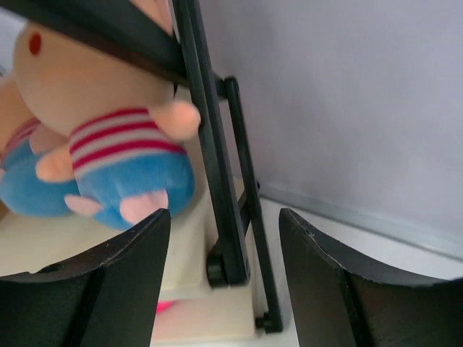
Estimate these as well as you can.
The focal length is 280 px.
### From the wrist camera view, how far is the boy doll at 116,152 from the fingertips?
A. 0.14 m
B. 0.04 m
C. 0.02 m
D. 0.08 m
D

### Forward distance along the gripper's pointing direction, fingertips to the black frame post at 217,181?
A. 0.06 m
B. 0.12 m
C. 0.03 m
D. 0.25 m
C

